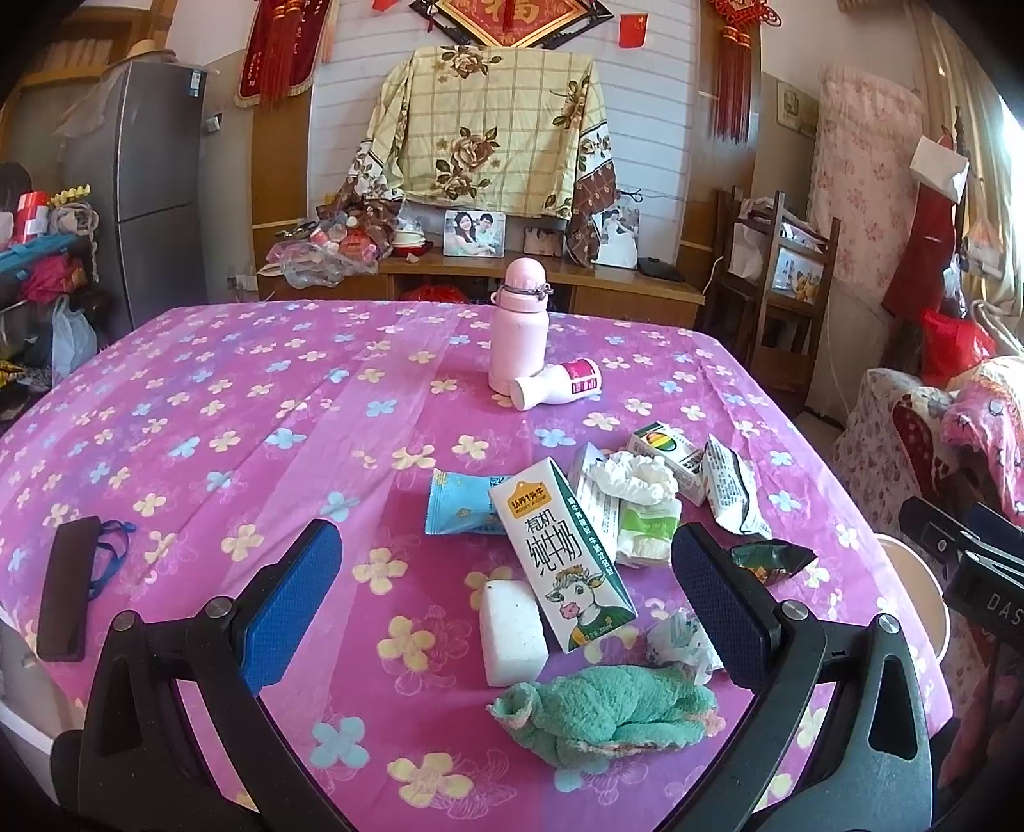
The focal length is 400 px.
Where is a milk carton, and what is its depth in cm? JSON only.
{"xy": [581, 593], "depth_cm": 21.1}
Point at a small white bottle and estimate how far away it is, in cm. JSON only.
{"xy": [567, 383], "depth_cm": 46.5}
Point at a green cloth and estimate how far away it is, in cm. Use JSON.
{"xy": [592, 715], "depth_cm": 14.6}
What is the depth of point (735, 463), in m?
0.343
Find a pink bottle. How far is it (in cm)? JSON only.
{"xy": [517, 328], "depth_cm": 45.0}
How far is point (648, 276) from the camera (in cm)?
155.8
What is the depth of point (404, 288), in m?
1.461
